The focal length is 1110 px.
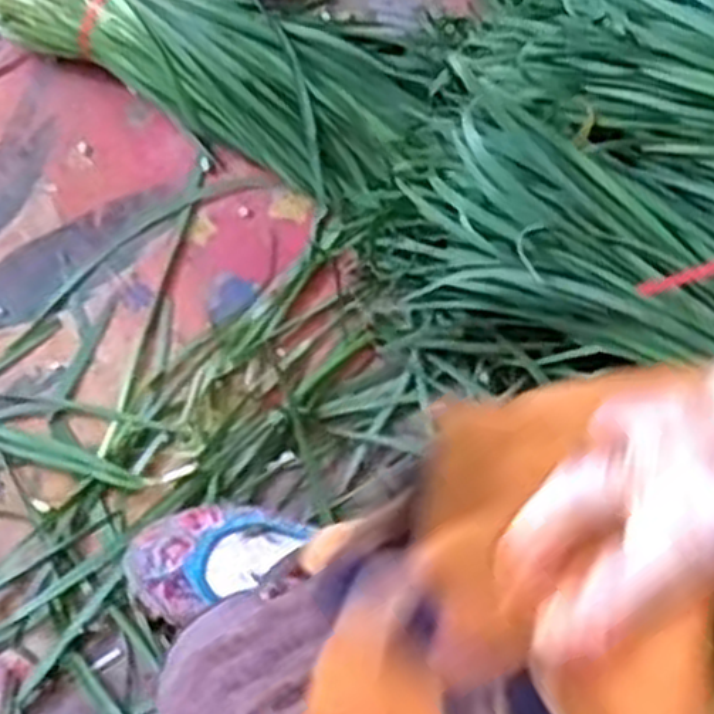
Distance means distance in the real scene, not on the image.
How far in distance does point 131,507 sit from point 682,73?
52.1cm

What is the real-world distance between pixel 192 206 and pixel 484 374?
0.994 feet

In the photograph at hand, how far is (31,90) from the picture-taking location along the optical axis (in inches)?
40.68

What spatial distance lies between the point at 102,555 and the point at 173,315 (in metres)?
0.201

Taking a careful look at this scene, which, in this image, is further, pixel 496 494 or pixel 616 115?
pixel 616 115

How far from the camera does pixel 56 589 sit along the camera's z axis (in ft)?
2.821

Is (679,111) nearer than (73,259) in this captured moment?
Yes

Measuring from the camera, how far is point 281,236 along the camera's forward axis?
0.943 metres

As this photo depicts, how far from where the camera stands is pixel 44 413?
2.993 feet

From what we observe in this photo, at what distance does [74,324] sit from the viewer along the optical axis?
3.094 feet

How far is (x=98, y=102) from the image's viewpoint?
102.0 cm

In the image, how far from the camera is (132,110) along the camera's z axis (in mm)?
1012

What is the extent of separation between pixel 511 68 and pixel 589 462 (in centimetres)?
55.3

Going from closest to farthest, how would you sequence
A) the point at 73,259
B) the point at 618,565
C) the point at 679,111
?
the point at 618,565, the point at 679,111, the point at 73,259

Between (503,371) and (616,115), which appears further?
(503,371)

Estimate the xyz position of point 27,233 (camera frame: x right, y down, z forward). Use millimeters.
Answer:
(-284, -107, 982)

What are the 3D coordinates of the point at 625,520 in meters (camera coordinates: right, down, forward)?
(0.077, 0.047, 0.319)

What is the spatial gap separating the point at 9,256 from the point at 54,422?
0.164 metres

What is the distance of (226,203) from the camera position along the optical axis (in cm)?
97.4

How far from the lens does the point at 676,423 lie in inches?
12.69

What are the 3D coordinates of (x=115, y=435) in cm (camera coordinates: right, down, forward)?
(-19.0, 6.1, 89.9)

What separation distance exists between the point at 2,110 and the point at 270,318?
0.337 m

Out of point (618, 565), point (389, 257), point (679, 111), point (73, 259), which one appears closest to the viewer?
point (618, 565)
